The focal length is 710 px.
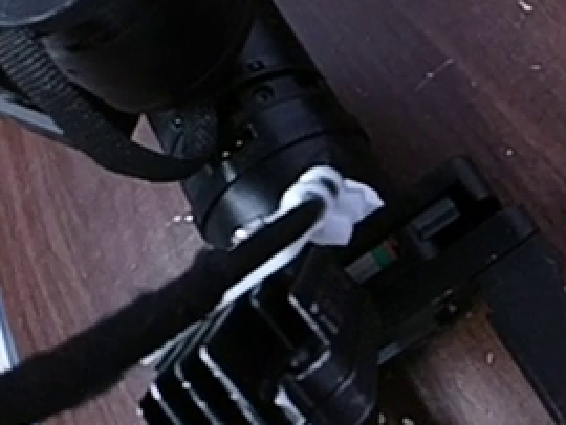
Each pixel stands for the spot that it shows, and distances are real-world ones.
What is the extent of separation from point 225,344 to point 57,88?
0.098m

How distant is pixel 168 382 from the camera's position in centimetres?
10.3

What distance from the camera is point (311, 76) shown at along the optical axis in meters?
0.213

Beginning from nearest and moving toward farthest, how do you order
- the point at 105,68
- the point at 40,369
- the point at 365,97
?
the point at 40,369
the point at 105,68
the point at 365,97

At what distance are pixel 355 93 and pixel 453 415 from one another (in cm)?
12.9

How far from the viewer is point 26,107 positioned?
24.6cm

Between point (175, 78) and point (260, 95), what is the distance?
0.036 metres

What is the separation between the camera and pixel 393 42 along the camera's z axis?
0.275m

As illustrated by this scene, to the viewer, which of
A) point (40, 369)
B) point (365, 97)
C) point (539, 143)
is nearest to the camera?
point (40, 369)

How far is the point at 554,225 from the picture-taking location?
0.724ft

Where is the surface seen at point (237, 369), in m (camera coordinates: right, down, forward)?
(-0.007, 0.022, 0.098)

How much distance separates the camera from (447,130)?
251 millimetres

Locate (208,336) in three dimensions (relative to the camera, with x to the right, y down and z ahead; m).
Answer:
(-0.011, 0.017, 0.100)

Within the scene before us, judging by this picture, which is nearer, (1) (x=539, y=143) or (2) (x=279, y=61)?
(2) (x=279, y=61)

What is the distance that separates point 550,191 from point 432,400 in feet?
0.264

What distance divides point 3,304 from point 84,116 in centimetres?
21.7

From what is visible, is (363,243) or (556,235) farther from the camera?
(556,235)

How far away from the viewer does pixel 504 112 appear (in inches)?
9.51

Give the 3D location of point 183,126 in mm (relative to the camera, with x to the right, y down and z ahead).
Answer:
(-28, -24, 199)

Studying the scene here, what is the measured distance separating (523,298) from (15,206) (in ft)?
0.974

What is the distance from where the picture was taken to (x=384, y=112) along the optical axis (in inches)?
10.53

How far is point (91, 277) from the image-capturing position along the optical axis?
1.068 feet

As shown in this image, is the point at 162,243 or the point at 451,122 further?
the point at 162,243
